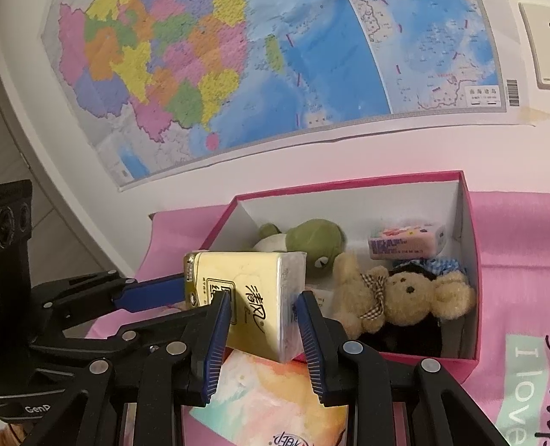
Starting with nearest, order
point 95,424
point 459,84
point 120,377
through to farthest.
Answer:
point 95,424
point 120,377
point 459,84

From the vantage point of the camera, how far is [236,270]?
12.5 centimetres

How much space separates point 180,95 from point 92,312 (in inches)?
13.56

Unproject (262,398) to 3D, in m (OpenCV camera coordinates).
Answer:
(-0.008, 0.135, 0.169)

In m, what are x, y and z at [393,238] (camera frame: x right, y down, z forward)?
(0.115, 0.015, 0.236)

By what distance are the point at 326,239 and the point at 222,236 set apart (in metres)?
0.13

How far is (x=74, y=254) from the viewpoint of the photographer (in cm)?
111.3

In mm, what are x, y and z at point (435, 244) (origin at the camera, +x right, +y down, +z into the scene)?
(147, 18, 208)

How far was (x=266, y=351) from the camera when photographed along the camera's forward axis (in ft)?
0.38

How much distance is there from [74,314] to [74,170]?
106.1 centimetres

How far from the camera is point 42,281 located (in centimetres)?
95.2

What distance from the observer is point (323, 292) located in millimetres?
263

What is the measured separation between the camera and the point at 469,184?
0.795ft

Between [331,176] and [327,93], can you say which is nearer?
[327,93]

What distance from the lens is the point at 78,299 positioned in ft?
0.42

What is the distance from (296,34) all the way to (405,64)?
0.12m

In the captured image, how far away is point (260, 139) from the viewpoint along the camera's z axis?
354mm

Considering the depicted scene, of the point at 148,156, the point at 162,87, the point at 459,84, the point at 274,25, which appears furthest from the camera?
the point at 148,156

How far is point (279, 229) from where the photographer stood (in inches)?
14.48

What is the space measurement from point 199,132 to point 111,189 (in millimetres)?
545

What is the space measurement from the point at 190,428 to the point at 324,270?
23.9 cm

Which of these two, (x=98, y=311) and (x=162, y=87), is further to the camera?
(x=162, y=87)

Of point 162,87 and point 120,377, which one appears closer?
point 120,377
